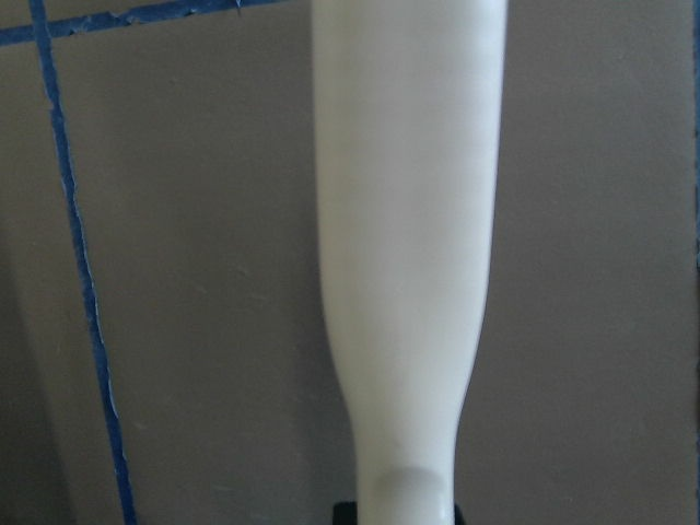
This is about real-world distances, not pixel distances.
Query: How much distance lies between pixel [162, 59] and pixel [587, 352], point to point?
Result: 33 cm
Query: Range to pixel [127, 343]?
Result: 35 cm
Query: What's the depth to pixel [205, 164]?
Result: 32 cm
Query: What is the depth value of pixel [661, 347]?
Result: 32 cm
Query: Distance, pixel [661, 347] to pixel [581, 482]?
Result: 10 cm
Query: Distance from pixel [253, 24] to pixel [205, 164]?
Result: 9 cm
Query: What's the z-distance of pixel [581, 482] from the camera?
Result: 34 cm
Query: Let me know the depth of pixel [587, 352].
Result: 32 cm
